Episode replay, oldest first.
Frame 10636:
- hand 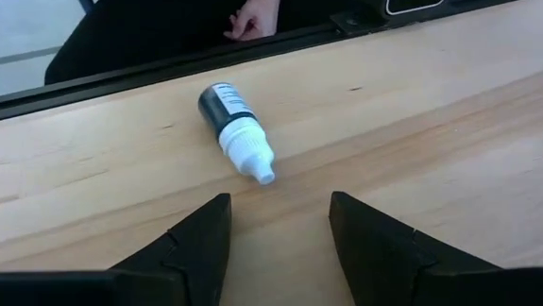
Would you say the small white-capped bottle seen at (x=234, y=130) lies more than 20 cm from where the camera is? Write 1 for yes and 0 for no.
0

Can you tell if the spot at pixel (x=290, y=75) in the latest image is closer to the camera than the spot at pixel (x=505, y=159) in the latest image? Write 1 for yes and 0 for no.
0

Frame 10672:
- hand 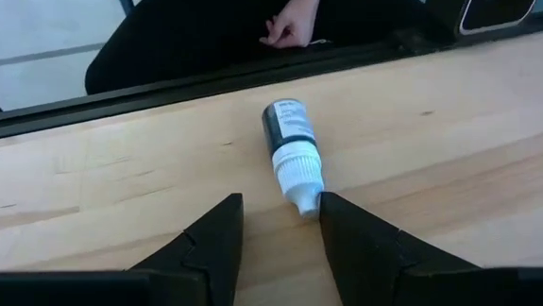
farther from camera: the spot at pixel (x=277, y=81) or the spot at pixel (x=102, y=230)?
The spot at pixel (x=277, y=81)

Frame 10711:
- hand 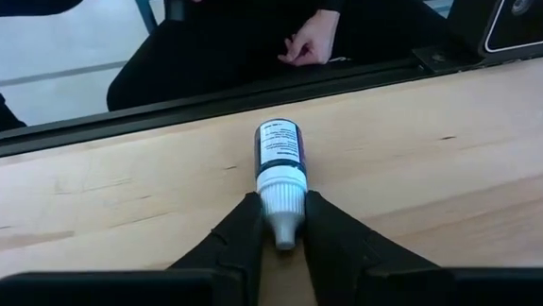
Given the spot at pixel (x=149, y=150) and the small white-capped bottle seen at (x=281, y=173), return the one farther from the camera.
The spot at pixel (x=149, y=150)

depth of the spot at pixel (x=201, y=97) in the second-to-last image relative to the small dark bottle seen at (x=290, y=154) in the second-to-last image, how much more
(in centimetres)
About 4.6 cm

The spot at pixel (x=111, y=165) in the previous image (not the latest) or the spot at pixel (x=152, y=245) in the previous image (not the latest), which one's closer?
The spot at pixel (x=152, y=245) in the previous image (not the latest)

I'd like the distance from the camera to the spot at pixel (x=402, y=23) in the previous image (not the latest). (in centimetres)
About 19.0 cm

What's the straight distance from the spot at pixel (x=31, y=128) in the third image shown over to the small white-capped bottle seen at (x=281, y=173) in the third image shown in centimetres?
About 13.6 cm

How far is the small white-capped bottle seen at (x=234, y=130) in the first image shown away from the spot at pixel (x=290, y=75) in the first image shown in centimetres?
About 6.8 cm

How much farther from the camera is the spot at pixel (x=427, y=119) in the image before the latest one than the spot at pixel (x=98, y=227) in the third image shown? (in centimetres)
3.3 cm

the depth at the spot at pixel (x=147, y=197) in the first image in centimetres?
About 11.5 cm

